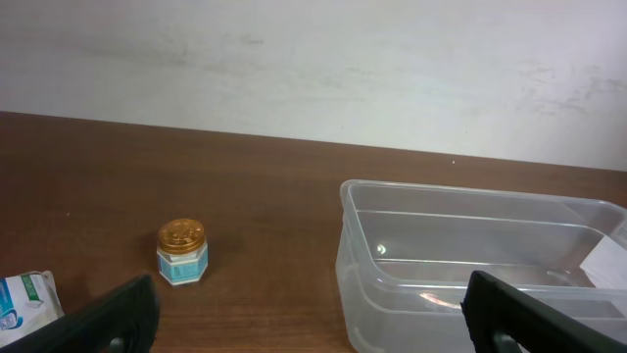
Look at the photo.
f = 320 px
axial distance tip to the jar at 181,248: 0.148 meters.
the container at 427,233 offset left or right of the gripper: Right 0.125 meters.
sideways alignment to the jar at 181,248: Left 0.114 meters.
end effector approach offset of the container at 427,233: 0.218 meters.
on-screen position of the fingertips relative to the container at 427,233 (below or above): Below.
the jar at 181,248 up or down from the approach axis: Down.
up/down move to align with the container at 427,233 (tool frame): Down 0.139 meters.
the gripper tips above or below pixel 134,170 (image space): Below.
